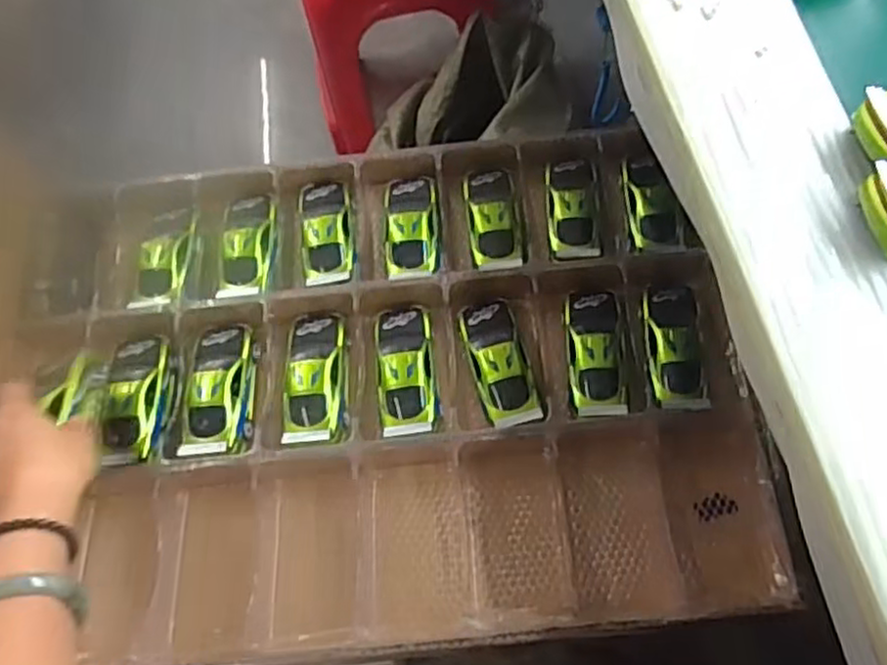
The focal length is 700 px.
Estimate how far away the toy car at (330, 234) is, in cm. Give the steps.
Edges: (322, 181), (331, 284)
Actual span ≈ 10.0 cm
Span in pixels = sqrt((331 - 322)^2 + (284 - 181)^2) = 103 px
Depth = focal length * actual span / span in pixels = 700 * 10.0 / 103 = 68.0 cm
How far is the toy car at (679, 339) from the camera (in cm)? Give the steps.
Edges: (667, 287), (681, 409)
Actual span ≈ 10.6 cm
Span in pixels = sqrt((681 - 667)^2 + (409 - 287)^2) = 123 px
Depth = focal length * actual span / span in pixels = 700 * 10.6 / 123 = 60.3 cm
